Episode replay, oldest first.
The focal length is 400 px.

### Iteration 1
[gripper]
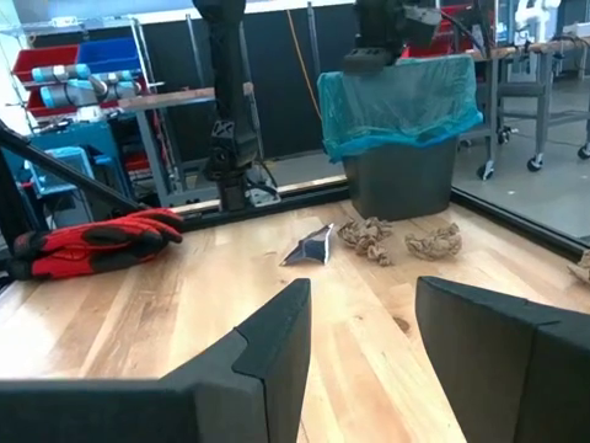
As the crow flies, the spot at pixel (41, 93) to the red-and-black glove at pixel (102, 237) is 2.45 m.
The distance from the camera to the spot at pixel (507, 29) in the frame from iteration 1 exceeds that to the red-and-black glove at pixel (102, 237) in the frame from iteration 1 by 2.43 m.

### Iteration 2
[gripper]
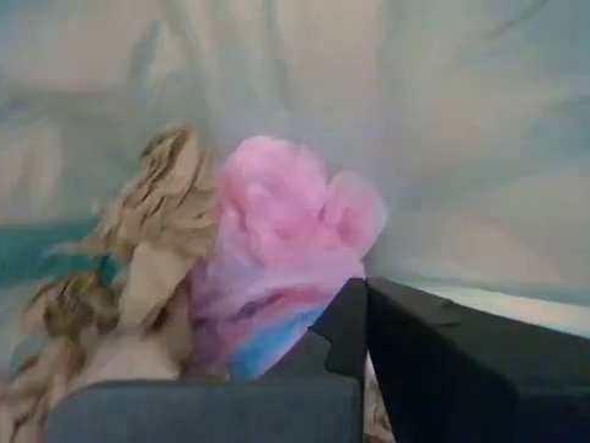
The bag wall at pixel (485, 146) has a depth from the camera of 0.25 m.
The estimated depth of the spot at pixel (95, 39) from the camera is 0.21 m.

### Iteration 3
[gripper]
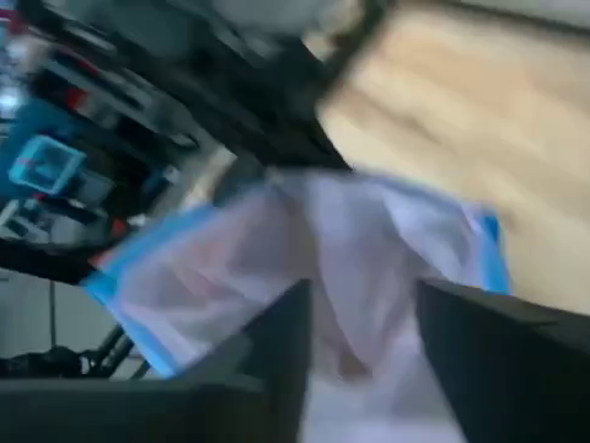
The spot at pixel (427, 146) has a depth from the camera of 0.55 m.
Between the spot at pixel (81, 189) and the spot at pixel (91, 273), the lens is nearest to the spot at pixel (91, 273).
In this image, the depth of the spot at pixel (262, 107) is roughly 0.34 m.
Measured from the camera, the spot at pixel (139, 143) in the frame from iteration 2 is 0.22 m away.
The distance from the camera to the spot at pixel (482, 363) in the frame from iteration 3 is 0.06 m.
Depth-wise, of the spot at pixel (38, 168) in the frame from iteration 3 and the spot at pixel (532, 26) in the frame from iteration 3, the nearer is the spot at pixel (532, 26) in the frame from iteration 3.
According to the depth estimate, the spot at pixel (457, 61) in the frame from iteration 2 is 0.24 m from the camera.
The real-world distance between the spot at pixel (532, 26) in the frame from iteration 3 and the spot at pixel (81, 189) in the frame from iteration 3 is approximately 2.62 m.
